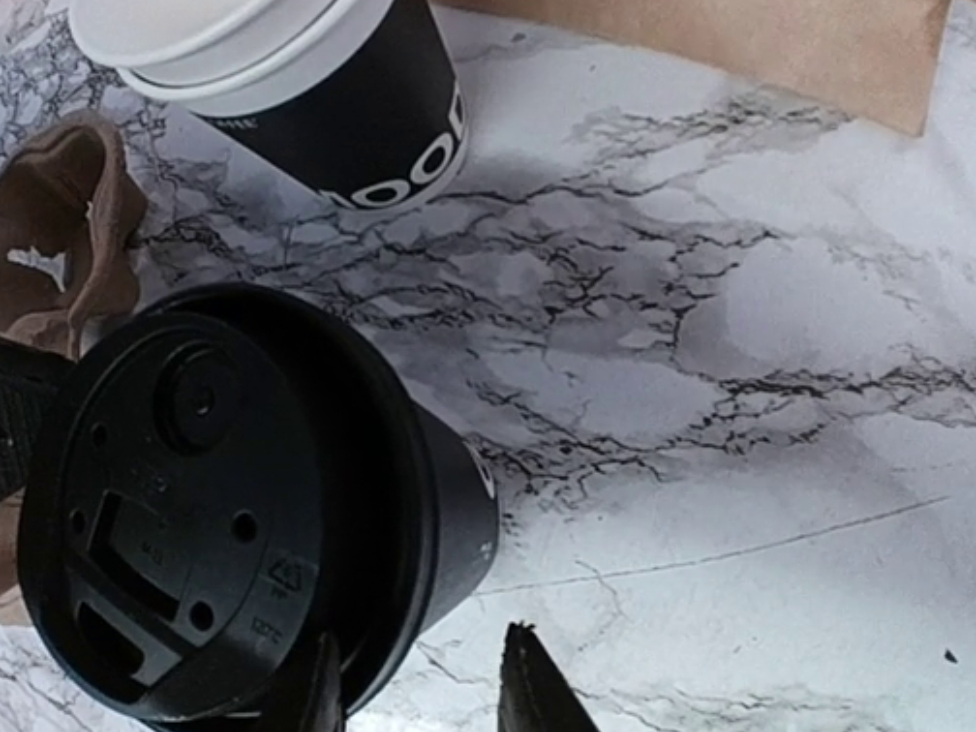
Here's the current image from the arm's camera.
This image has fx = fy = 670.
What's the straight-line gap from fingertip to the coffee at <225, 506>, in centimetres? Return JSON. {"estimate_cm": 3.9}
